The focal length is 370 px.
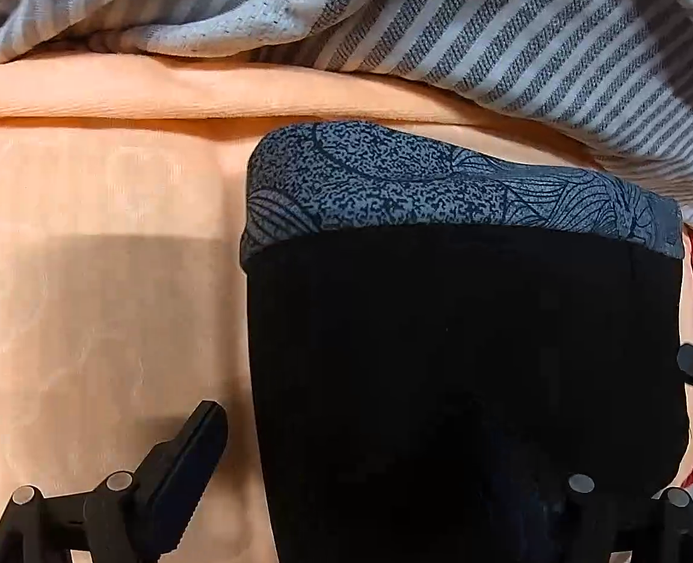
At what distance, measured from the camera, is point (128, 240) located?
129mm

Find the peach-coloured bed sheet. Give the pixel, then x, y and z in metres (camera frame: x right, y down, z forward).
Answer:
(47, 317), at (-0.114, 0.012, 0.108)

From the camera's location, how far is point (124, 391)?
119 mm

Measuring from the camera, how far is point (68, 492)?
9.8cm

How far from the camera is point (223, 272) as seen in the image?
0.483 feet

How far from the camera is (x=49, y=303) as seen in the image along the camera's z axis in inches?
4.30

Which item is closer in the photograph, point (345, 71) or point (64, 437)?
point (64, 437)

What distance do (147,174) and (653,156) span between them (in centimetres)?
30.4

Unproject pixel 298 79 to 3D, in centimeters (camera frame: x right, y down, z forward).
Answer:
(-2.2, -9.3, 15.2)

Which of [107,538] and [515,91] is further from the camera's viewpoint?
[515,91]

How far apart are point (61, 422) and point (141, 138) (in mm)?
120

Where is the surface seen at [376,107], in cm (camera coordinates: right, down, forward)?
(1.5, -8.5, 16.9)

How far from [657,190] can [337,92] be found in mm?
298

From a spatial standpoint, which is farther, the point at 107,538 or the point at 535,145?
the point at 535,145

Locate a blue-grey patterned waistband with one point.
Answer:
(437, 186)

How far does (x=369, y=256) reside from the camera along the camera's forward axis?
116 millimetres

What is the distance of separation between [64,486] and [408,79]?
0.24 meters

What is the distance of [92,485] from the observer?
0.344ft

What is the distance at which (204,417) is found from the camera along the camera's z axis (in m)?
0.10
